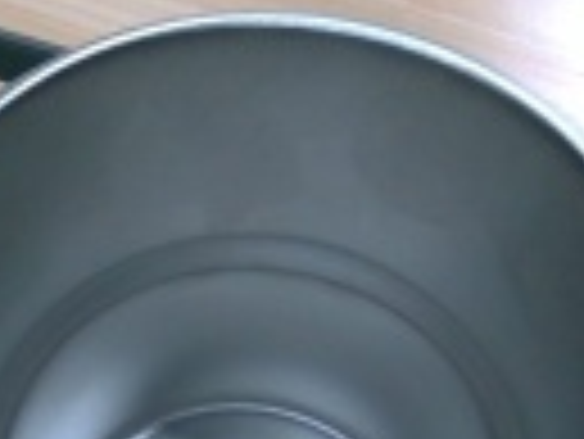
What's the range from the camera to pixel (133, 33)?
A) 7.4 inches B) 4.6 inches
B
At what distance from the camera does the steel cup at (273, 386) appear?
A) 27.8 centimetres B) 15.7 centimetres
B
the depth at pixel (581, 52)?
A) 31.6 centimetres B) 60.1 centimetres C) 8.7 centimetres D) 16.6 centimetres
A
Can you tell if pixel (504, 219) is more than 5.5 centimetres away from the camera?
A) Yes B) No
A
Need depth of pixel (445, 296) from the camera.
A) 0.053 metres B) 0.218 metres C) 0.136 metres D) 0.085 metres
C
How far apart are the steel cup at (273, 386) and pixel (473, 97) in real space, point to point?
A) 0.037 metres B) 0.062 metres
B
